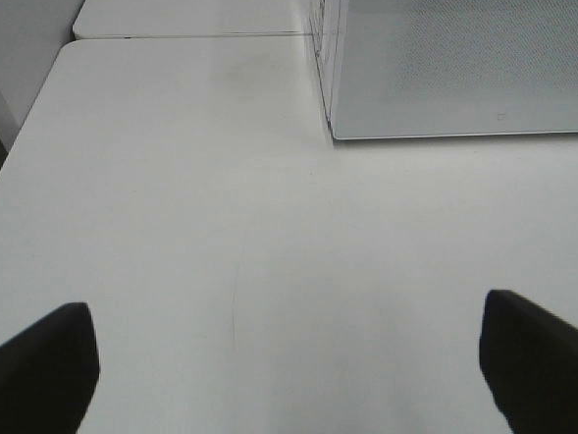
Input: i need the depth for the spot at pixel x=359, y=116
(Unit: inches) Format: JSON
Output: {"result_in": 19.5}
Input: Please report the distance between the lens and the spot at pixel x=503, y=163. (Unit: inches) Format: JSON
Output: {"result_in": 20.3}
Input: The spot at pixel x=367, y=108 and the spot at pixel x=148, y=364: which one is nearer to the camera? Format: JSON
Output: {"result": "spot at pixel x=148, y=364"}
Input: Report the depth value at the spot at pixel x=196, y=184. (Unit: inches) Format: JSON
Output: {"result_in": 19.3}
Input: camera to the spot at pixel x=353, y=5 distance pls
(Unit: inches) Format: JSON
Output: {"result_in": 16.0}
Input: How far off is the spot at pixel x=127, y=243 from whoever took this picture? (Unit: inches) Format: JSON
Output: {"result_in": 17.3}
